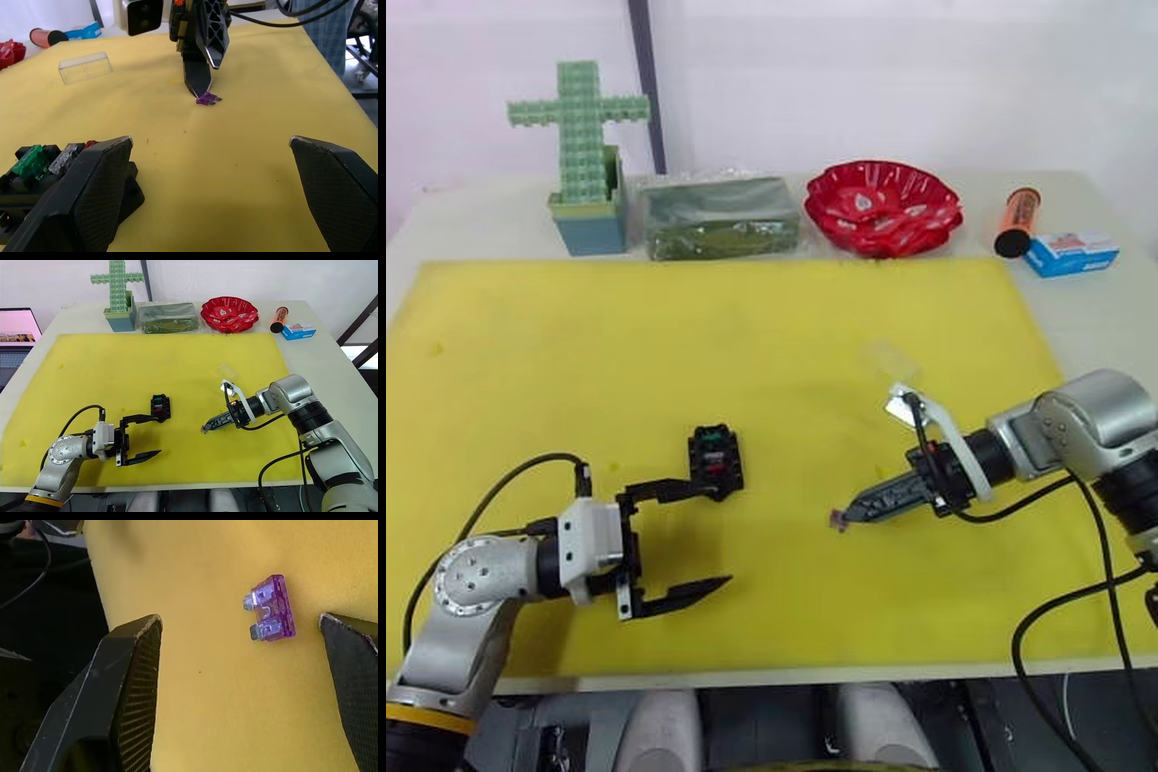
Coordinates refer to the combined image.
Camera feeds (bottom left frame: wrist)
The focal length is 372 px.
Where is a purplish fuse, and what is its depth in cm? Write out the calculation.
Position in the image: (274, 607)
Endpoints: (261, 582), (274, 640)
Apparent size = √((274 - 261)² + (640 - 582)²) = 59 px
Physical size ≈ 1.8 cm
Distance = focal length × physical size / apparent size = 372 × 1.8 / 59 = 11.3 cm
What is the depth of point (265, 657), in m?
0.118
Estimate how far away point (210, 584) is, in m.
0.143
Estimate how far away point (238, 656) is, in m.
0.129
